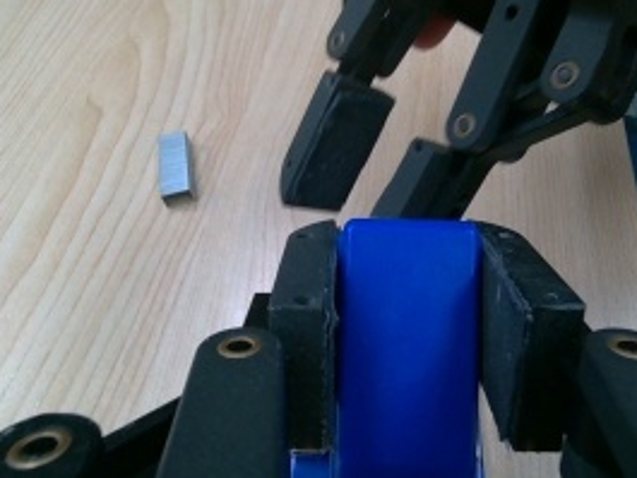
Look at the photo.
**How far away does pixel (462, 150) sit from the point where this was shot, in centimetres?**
12 cm.

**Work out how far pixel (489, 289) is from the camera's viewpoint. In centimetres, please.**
8 cm.

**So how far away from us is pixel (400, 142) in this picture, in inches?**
9 in.

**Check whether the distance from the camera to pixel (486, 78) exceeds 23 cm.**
No.

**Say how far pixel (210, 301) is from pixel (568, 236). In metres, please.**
0.14 m.

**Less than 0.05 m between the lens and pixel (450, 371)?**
No.

